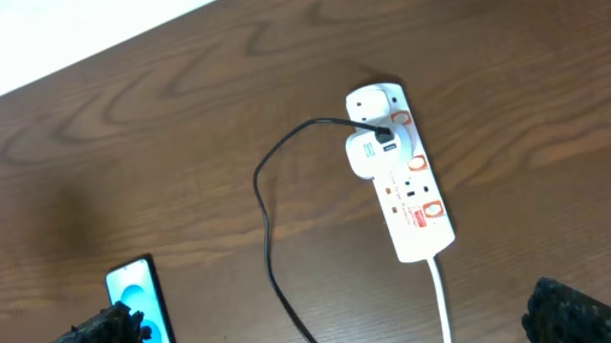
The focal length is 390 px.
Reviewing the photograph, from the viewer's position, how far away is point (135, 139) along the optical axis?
0.57m

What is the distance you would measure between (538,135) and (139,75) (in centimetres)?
53.7

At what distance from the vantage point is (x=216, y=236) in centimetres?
51.4

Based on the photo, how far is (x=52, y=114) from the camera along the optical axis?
0.62 meters

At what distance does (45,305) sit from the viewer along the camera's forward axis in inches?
22.55

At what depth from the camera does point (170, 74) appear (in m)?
0.57

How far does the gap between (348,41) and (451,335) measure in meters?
0.37

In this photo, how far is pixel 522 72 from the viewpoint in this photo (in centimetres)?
44.0

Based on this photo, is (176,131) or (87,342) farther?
(176,131)

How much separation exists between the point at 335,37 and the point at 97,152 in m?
0.38

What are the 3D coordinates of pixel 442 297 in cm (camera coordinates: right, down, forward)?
(15.2, 14.0, 42.3)

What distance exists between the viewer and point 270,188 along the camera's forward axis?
1.648 ft

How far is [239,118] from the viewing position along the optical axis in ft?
1.74

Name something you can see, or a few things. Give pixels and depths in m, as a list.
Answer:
- table (152,88): 0.575 m
- phone (148,320): 0.513 m
- socket (409,190): 0.429 m
- white adapter (371,154): 0.412 m

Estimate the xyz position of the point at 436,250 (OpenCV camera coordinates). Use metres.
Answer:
(0.141, 0.085, 0.412)

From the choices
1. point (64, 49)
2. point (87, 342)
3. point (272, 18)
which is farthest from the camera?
point (64, 49)

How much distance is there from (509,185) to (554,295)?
38.4 cm

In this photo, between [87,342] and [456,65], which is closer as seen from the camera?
[87,342]
